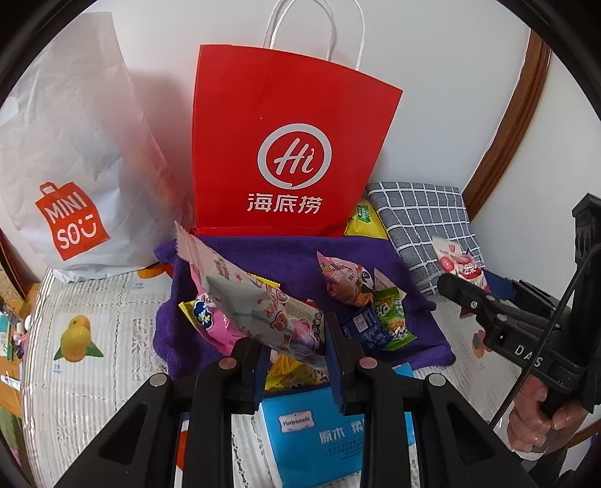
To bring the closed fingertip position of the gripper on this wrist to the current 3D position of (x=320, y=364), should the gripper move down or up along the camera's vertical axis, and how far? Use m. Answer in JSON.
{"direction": "down", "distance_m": 0.020}

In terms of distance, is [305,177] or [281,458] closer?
[281,458]

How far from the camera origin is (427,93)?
289mm

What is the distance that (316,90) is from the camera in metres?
0.183

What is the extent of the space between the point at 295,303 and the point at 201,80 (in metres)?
0.203

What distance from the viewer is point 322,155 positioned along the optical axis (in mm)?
243

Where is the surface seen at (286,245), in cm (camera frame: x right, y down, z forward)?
(-1.5, -2.2, 32.3)

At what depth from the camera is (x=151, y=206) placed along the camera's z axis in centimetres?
21.9

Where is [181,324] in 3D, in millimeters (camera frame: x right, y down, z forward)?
(-115, 63, 205)

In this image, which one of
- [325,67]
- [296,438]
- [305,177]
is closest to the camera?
[296,438]

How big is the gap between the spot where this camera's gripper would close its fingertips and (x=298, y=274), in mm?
189

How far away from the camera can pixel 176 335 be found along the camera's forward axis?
19.2 cm

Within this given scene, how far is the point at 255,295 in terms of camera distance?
89 mm

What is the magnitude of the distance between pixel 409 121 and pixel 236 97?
0.330m

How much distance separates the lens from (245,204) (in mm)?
271

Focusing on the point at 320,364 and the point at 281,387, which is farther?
the point at 281,387

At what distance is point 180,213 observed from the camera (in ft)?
0.918

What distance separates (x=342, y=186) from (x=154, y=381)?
0.284m

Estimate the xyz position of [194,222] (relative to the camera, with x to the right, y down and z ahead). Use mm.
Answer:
(-148, -55, 305)

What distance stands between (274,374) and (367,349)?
0.383ft

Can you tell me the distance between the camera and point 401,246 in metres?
0.356

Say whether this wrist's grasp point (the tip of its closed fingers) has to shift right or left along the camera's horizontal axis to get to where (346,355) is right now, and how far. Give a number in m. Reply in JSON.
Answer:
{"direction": "right", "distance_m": 0.020}

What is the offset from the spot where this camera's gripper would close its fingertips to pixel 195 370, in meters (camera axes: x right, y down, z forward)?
(-0.099, 0.071, 0.060)

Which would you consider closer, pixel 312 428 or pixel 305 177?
pixel 312 428

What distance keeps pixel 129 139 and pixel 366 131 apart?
0.258 m

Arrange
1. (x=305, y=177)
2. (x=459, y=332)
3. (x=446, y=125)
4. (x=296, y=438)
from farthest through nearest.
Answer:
(x=446, y=125) > (x=459, y=332) > (x=305, y=177) > (x=296, y=438)

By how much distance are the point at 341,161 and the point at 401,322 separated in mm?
205
